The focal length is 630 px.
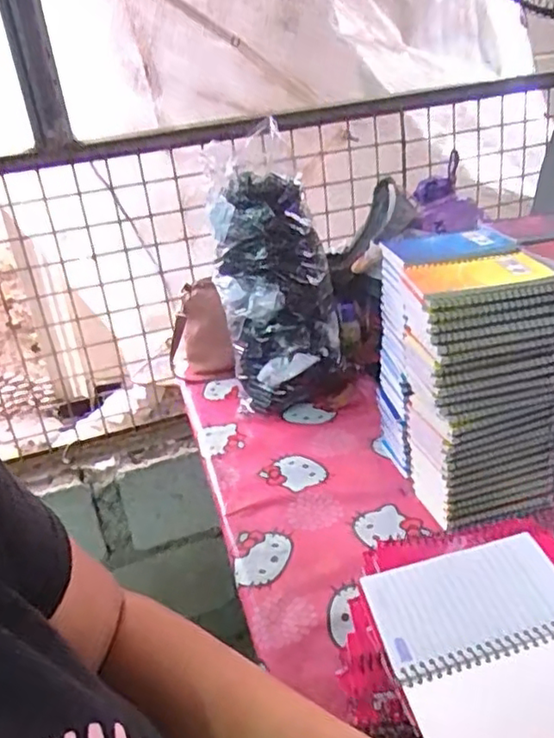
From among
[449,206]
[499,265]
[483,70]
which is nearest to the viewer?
[499,265]

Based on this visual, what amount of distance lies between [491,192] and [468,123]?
21.1 centimetres

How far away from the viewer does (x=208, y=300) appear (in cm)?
103.2

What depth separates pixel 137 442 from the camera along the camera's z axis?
125.2cm

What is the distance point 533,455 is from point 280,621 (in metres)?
0.326

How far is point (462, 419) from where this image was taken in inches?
25.16

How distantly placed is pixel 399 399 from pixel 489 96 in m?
0.728

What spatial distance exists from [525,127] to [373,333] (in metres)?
0.557

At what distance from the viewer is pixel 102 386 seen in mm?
1199

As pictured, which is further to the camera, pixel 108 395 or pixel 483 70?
pixel 483 70

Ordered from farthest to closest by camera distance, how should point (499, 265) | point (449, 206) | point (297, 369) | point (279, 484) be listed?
1. point (449, 206)
2. point (297, 369)
3. point (279, 484)
4. point (499, 265)

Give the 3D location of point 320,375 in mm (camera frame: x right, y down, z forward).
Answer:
(66, 10, 960)

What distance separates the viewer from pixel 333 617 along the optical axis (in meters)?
0.626

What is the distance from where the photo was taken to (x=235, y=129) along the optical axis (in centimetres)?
100.6

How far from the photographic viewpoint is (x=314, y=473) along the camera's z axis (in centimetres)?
82.0

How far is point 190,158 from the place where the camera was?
102.9 centimetres

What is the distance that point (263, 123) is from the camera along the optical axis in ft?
3.135

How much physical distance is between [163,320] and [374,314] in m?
0.391

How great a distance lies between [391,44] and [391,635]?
1414 millimetres

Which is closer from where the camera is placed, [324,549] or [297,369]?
[324,549]

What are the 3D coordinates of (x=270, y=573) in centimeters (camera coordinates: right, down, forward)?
(-0.7, 21.8, 67.7)

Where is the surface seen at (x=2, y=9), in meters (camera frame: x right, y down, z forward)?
(-0.380, -0.497, 0.848)

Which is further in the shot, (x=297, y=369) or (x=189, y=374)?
(x=189, y=374)
